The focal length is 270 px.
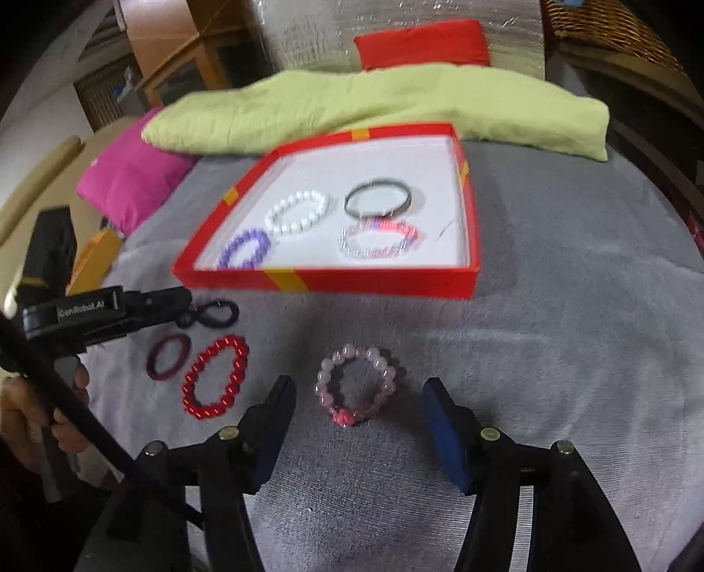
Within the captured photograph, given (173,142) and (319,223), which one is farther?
(173,142)

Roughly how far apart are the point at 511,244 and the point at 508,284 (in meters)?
0.04

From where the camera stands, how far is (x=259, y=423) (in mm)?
82

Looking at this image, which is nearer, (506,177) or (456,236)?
(456,236)

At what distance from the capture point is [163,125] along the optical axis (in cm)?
35.6

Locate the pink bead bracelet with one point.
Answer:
(357, 387)

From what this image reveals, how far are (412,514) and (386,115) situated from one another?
44.8 cm

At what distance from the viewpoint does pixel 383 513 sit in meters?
0.11

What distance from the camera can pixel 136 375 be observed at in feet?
0.64

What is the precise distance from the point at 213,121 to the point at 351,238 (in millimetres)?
414

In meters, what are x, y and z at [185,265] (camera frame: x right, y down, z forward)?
(-0.176, -0.045, 0.236)

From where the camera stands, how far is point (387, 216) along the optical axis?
0.22m

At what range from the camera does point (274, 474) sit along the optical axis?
0.13 metres

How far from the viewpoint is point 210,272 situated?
202 mm

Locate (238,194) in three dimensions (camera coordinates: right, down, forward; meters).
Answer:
(-0.151, -0.148, 0.300)

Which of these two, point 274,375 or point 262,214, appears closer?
point 274,375

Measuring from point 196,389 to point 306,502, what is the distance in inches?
4.58

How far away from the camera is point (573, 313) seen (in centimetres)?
14.1
